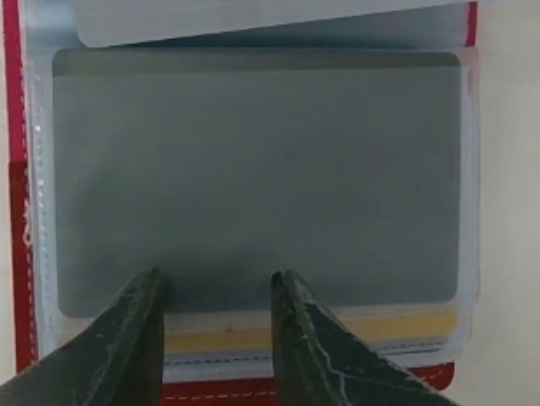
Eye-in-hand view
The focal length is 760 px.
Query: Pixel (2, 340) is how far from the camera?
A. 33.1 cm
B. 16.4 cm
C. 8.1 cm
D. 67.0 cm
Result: B.
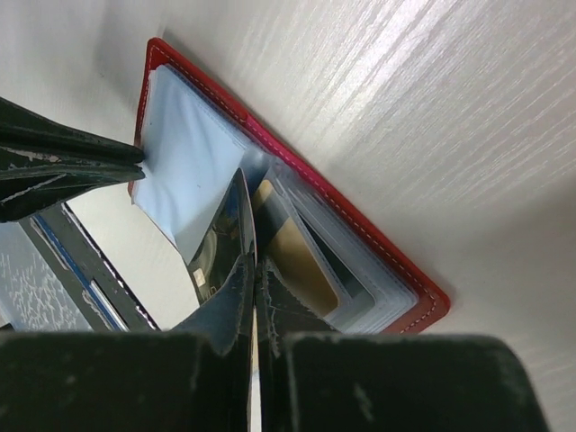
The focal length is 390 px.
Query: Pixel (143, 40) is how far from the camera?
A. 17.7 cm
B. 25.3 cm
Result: A.
